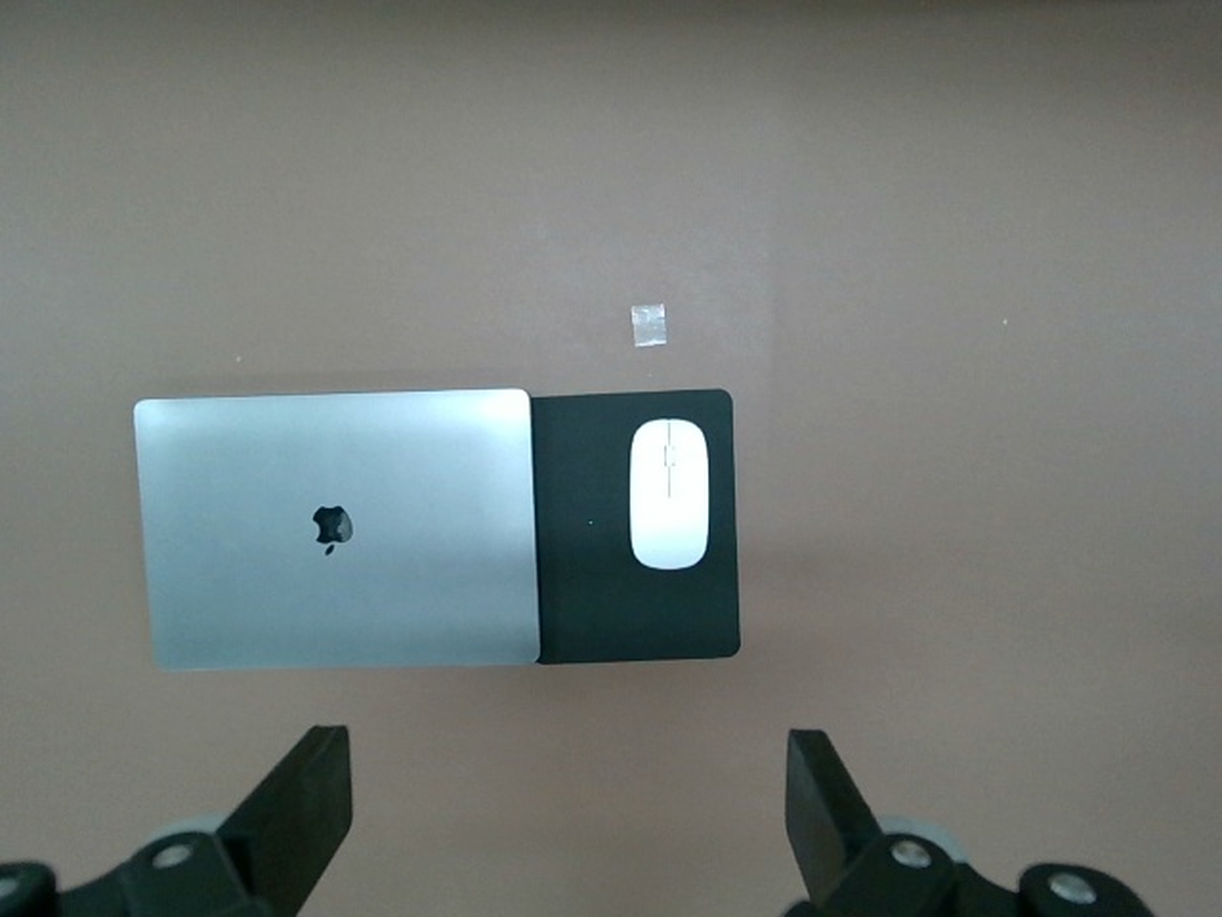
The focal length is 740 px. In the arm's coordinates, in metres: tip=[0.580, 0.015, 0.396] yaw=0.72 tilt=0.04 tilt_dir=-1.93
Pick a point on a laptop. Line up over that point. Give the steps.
Laptop: pixel (329, 530)
Spot straight below the gripper: (623, 492)
Offset right in the image ≈ -0.222 m
Offset up in the image ≈ -0.023 m
Image right, in the arm's axes = (cos(yaw), sin(yaw)) = (cos(0.72), sin(0.72)) = (0.752, 0.659)
Image up, in the arm's axes = (-sin(yaw), cos(yaw)) = (-0.659, 0.752)
Move = offset right × image right + offset up × image up = -0.222 × (0.752, 0.659) + (-0.023) × (-0.659, 0.752) = (-0.152, -0.164) m
New position = tip + move = (0.580, 0.015) + (-0.152, -0.164) = (0.428, -0.149) m
Distance to move = √((-0.152)² + (-0.164)²) = 0.224 m
Lined up already (within 0.02 m)? 0.224 ≥ 0.02, so no
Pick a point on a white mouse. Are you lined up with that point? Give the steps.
White mouse: pixel (669, 472)
Spot straight below the gripper: (623, 492)
Offset right in the image ≈ 0.035 m
Offset up in the image ≈ 0.014 m
Image right, in the arm's axes = (cos(yaw), sin(yaw)) = (cos(0.72), sin(0.72)) = (0.752, 0.659)
Image up, in the arm's axes = (-sin(yaw), cos(yaw)) = (-0.659, 0.752)
Move = offset right × image right + offset up × image up = 0.035 × (0.752, 0.659) + 0.014 × (-0.659, 0.752) = (0.017, 0.034) m
New position = tip + move = (0.580, 0.015) + (0.017, 0.034) = (0.597, 0.049) m
Distance to move = √(0.017² + 0.034²) = 0.038 m
Lined up (within 0.02 m)? 0.038 ≥ 0.02, so no
